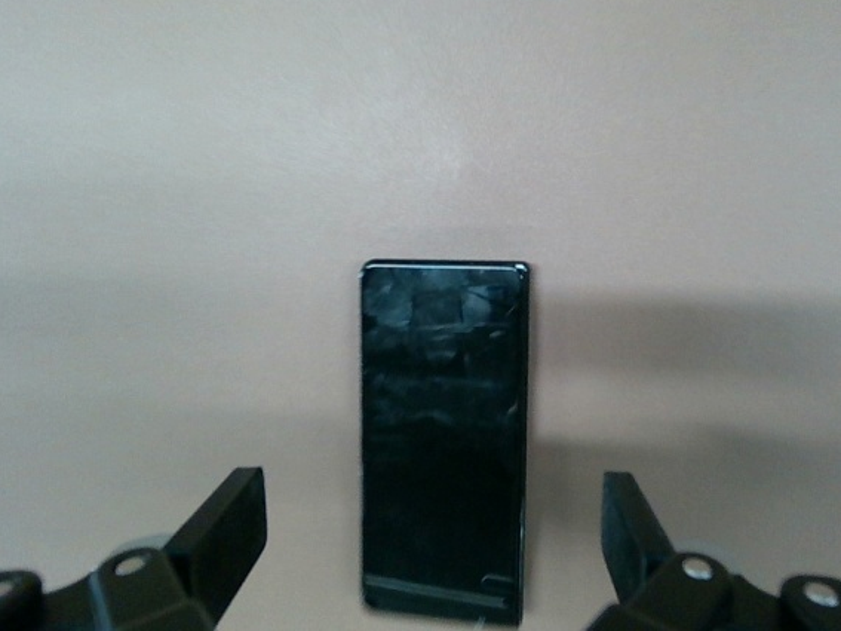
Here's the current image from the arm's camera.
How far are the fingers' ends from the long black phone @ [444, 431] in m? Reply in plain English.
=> The gap between the jaw tips and the long black phone @ [444, 431] is about 0.078 metres.
